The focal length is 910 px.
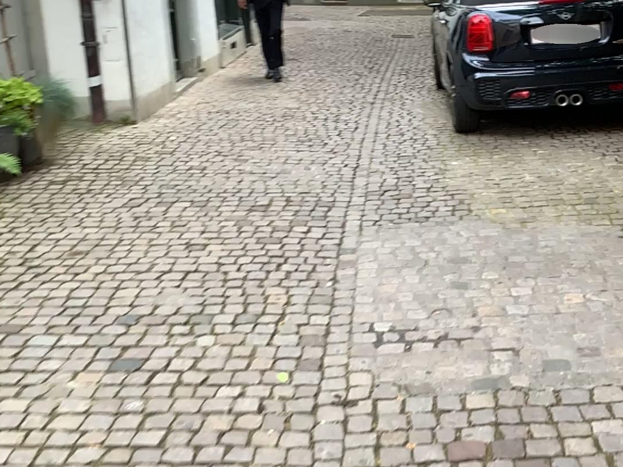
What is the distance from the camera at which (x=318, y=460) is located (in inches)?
107

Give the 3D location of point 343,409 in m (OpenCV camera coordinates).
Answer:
(0.11, 0.57, 3.00)

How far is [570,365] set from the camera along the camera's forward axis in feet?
10.2

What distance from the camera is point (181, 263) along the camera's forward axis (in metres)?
4.42

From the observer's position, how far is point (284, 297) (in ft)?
13.0

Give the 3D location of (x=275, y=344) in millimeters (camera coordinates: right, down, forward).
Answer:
(-132, 419, 3506)

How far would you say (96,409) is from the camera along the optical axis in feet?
10.2

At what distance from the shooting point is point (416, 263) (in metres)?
4.22

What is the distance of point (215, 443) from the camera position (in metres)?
2.86

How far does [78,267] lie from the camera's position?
4.41 metres

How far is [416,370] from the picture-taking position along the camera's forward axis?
321 cm
